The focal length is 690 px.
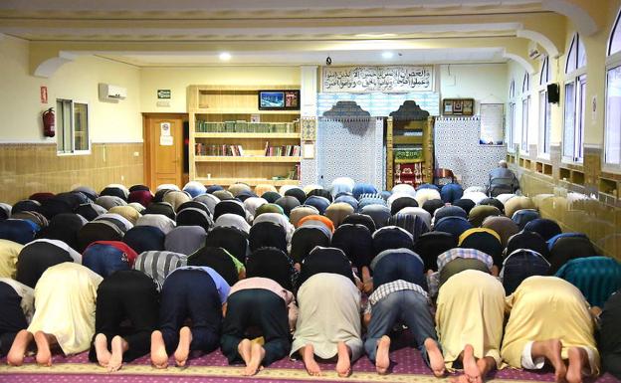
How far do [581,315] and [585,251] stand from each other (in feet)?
5.71

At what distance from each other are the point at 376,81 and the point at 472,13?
5697 millimetres

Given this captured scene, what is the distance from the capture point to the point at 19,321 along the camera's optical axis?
4930 millimetres

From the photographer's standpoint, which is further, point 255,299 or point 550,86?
point 550,86

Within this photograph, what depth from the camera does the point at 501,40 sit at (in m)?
10.4

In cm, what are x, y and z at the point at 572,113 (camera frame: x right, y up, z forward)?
(314, 93, 823)

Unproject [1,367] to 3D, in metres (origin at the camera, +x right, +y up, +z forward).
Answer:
(-2.05, -1.17, 4.56)

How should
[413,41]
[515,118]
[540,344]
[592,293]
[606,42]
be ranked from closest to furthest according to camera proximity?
1. [540,344]
2. [592,293]
3. [606,42]
4. [413,41]
5. [515,118]

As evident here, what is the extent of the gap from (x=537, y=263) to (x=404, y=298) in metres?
1.33

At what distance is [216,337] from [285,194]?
5.89 metres

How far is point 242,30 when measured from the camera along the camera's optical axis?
28.7ft

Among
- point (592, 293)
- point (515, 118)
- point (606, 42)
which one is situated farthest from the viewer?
point (515, 118)

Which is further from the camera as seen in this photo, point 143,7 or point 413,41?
point 413,41

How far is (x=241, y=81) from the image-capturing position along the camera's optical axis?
14453 mm

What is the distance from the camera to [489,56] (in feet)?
42.7

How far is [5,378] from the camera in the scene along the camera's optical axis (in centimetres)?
438

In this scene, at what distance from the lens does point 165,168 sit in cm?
1509

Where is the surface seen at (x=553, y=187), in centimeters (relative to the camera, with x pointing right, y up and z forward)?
(310, 5, 876)

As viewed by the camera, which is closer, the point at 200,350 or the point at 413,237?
the point at 200,350

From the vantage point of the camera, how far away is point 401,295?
4.67m

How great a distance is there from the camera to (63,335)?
15.6ft

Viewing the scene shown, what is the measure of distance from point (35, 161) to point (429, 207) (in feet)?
19.8

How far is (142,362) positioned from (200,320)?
0.47 metres
